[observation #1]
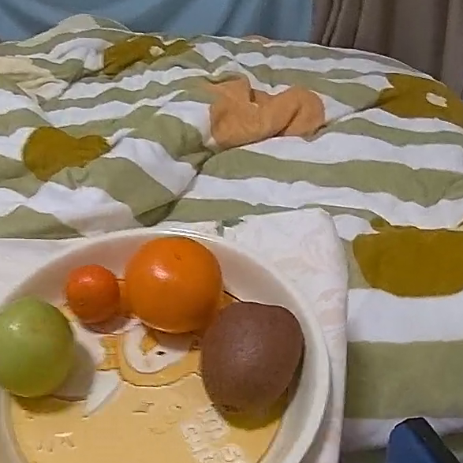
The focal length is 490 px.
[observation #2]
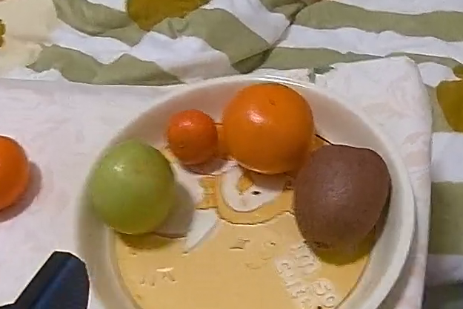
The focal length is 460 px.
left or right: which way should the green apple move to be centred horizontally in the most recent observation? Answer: Right
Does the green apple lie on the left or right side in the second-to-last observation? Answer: Left
